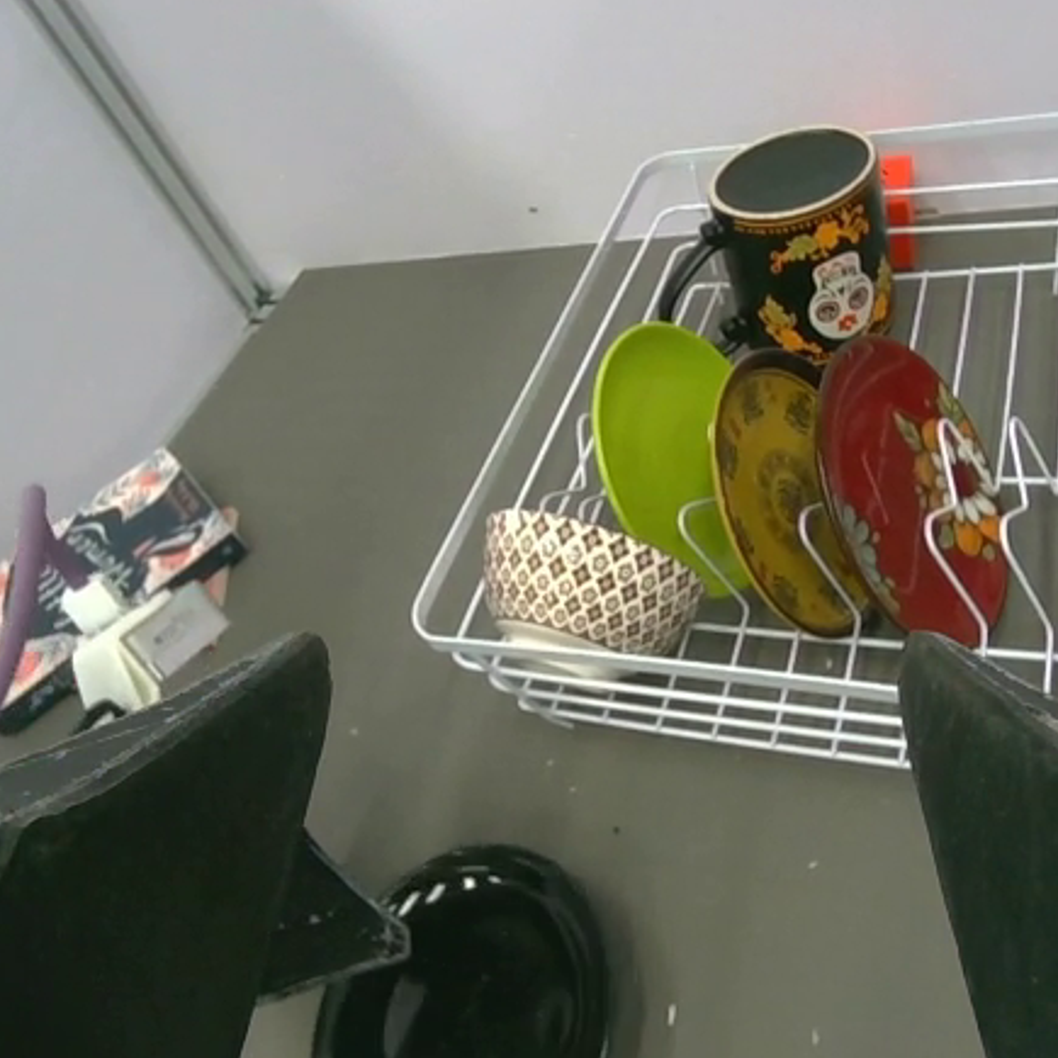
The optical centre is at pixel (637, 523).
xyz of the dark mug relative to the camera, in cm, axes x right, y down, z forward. (9.9, -16.7, 55.0)
